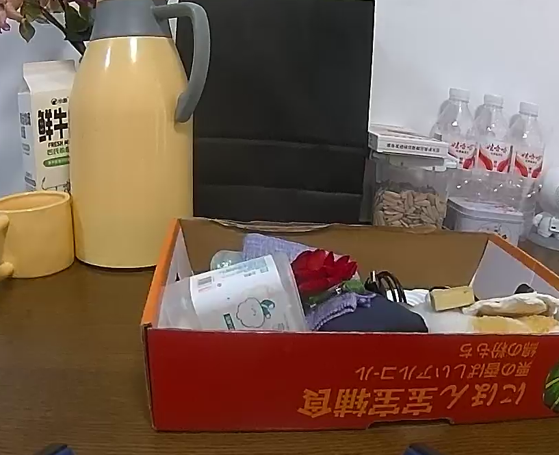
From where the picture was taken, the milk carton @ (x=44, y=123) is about 56.2 cm away.
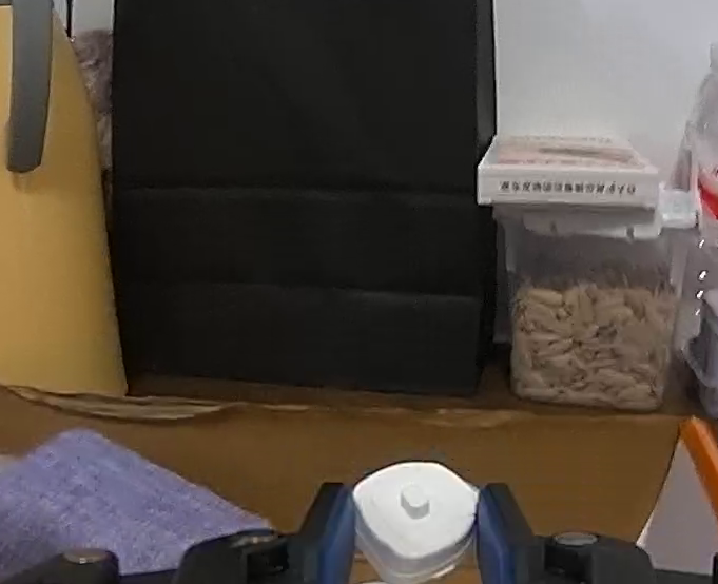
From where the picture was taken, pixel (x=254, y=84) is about 48.2 cm away.
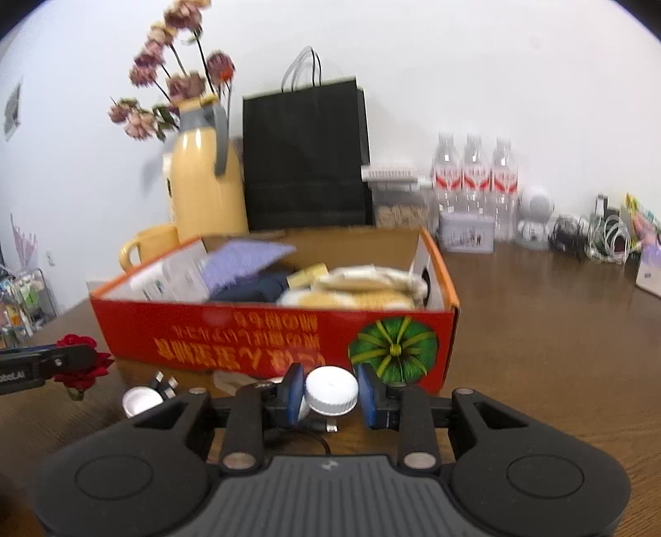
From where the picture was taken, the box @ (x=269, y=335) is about 20.5 cm away.
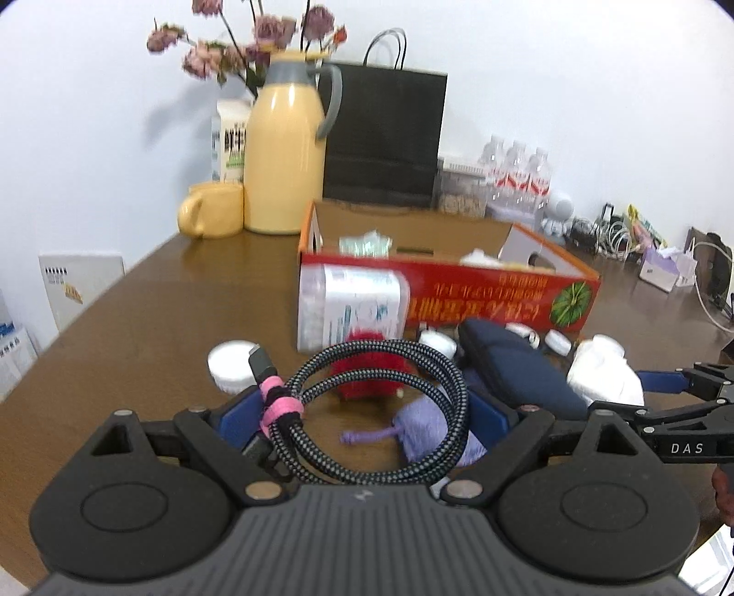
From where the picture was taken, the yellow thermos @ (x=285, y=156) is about 48.8 cm away.
